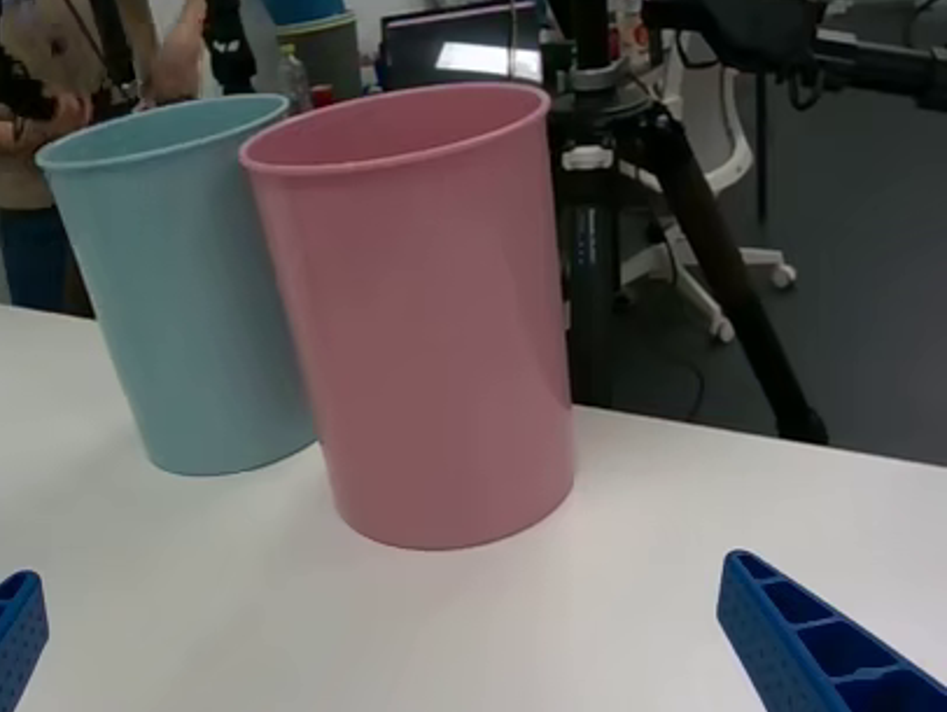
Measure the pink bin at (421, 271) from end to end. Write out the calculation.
Real size: about 26.7 cm
Endpoints: (389, 96), (457, 544)
Apparent size = sqrt((457 - 389)^2 + (544 - 96)^2) = 453 px
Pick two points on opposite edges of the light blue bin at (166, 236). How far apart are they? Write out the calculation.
Real size: about 25.3 cm
Endpoints: (159, 111), (199, 473)
Apparent size = sqrt((199 - 159)^2 + (473 - 111)^2) = 364 px
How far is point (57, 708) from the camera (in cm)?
43.9
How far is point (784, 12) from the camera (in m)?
0.69
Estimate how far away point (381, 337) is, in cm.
45.2
